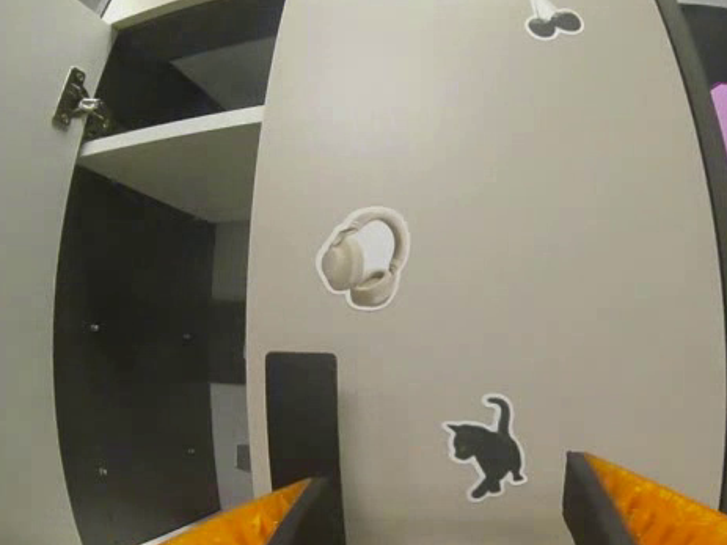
1. Which is nearer in depth, the point at (332, 128) or the point at (503, 308)?
the point at (503, 308)
2. What is the true 3D distance from the point at (374, 32) to the point at (679, 410)?
32.1 cm
3. Give me the depth of the point at (374, 32).
30.4 cm
4. What's the depth to the point at (594, 87)?
25.6 cm
5. Estimate the true distance between the point at (503, 308) and the point at (509, 519).
12.7 cm
